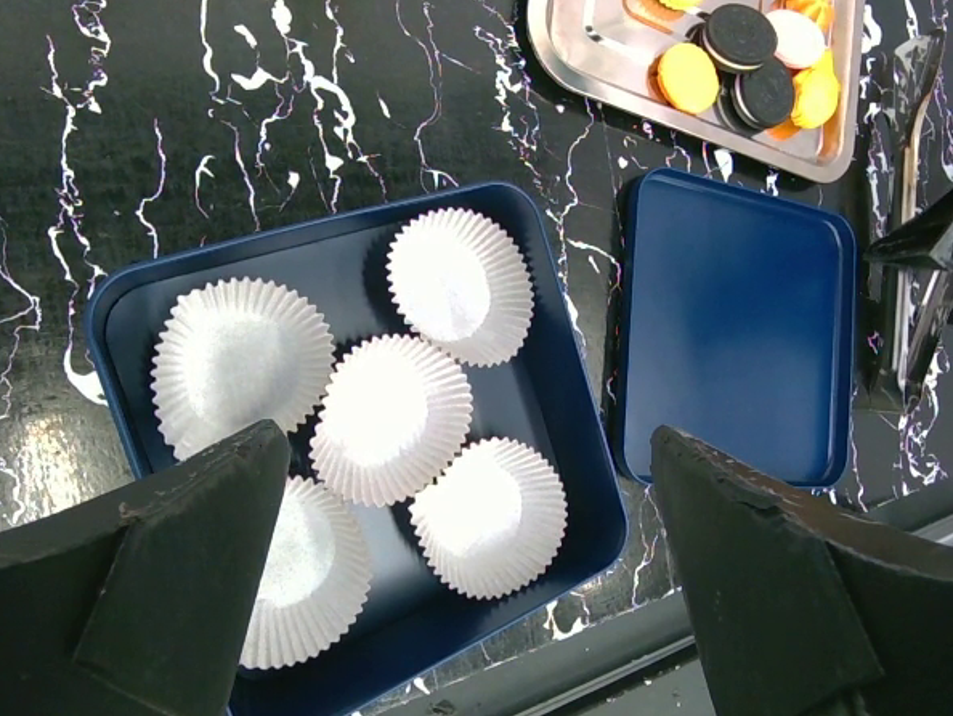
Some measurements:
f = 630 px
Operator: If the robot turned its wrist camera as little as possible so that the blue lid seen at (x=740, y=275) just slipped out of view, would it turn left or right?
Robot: left
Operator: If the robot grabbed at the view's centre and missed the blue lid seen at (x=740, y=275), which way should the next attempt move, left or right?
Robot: right
